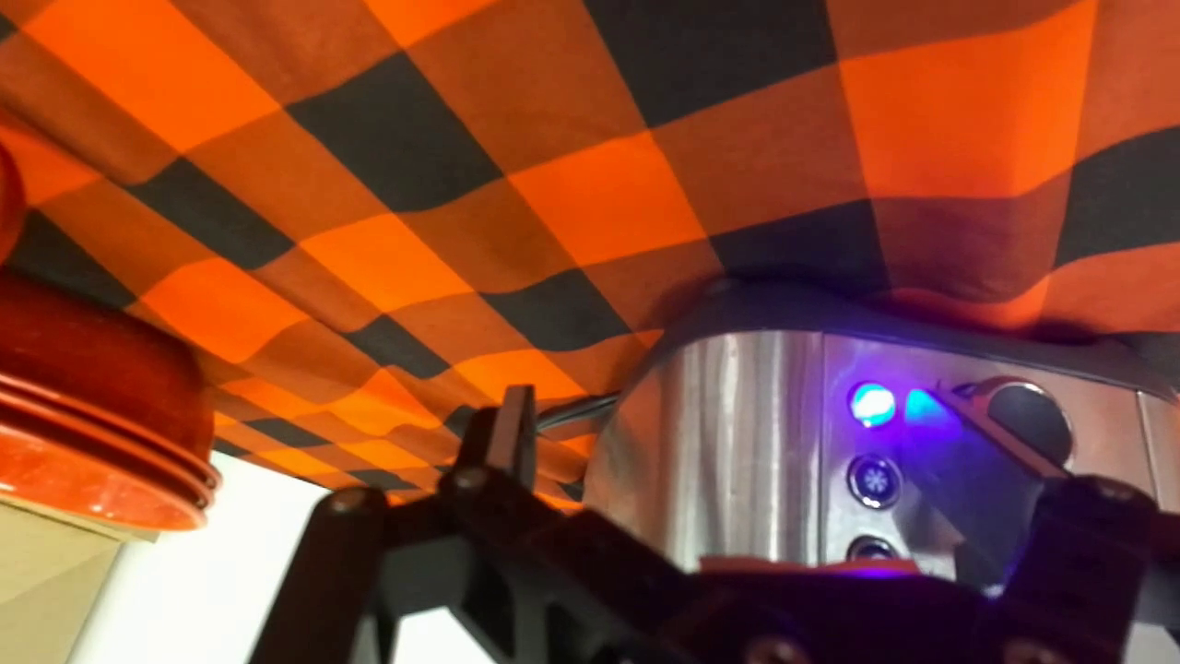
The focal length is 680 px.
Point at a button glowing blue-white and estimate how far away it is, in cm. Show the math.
Location: (873, 405)
Edge pixels: (850, 409), (895, 400)
Apparent span = sqrt((895 - 850)^2 + (409 - 400)^2) = 46 px
Physical span: about 1.1 cm
Depth = focal length * physical span / apparent span = 680 * 1.1 / 46 = 16.3 cm
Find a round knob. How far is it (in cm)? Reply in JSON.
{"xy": [1029, 419], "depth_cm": 15.7}
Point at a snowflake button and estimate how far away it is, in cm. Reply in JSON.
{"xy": [873, 480], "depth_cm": 15.6}
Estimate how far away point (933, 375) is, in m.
0.16
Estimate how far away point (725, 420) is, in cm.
16.7
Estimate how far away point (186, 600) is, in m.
0.72
